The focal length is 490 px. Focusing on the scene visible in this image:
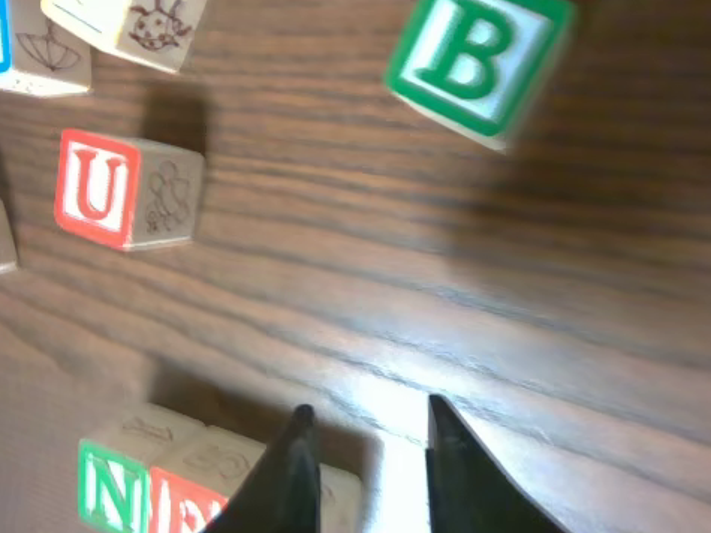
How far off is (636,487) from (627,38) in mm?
116

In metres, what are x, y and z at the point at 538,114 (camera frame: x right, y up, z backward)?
(0.048, 0.040, -0.126)

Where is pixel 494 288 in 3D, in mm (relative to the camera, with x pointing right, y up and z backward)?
(39, -6, -136)

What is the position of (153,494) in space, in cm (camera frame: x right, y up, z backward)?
(-6.3, -7.2, -15.2)

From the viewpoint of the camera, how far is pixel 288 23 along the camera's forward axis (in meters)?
0.15

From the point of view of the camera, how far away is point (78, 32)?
0.14m

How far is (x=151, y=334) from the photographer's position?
18.2cm

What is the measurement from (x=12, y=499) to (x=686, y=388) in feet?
0.91

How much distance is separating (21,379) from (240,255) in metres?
0.13

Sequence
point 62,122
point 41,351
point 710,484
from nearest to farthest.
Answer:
point 710,484 < point 62,122 < point 41,351

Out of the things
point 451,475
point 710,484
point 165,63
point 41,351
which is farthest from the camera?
point 41,351

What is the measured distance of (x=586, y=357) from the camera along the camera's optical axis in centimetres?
13.0

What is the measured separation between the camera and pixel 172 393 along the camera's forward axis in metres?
0.18

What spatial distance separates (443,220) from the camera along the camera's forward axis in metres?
0.14

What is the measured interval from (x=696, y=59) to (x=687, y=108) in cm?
1.1

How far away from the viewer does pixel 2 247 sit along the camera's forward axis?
0.20 m

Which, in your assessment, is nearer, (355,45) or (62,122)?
(355,45)

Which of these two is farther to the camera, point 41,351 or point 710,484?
point 41,351

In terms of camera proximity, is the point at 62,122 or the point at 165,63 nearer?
the point at 165,63

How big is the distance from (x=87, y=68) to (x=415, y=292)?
142 mm

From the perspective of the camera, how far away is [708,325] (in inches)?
4.68

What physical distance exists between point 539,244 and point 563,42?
51 millimetres

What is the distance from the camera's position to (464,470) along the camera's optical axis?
0.07 metres
